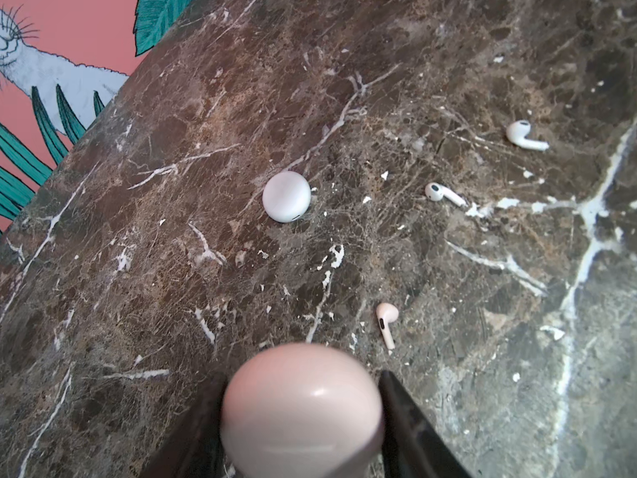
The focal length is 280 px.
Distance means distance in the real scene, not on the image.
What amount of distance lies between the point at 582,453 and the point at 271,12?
20.30 inches

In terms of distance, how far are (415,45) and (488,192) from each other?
173 millimetres

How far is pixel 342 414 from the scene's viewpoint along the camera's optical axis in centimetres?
7.5

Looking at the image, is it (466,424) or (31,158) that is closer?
(466,424)

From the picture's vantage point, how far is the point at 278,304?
0.861 ft

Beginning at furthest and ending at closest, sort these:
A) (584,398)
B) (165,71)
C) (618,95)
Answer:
1. (165,71)
2. (618,95)
3. (584,398)

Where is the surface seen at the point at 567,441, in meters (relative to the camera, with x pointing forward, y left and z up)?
(0.190, -0.154, -0.117)

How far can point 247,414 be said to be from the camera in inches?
2.98

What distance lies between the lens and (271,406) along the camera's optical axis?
74mm

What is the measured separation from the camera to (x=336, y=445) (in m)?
0.08

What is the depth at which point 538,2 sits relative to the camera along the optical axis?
0.907 feet

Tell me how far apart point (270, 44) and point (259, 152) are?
0.16 meters

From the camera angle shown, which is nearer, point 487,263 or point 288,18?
point 487,263

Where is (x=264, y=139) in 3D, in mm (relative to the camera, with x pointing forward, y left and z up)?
(321, 64, 109)

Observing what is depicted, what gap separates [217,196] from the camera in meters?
0.32

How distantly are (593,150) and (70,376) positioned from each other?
0.54 meters

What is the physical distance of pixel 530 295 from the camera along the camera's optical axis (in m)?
0.21

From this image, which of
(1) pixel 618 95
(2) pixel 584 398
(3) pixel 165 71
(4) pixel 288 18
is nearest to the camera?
(2) pixel 584 398

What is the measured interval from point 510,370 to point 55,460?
425 millimetres

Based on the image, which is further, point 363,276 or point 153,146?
point 153,146

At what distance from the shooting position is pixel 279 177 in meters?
0.28

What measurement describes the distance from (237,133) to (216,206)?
0.09 meters

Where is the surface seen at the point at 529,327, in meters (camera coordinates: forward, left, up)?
(0.211, -0.148, -0.058)
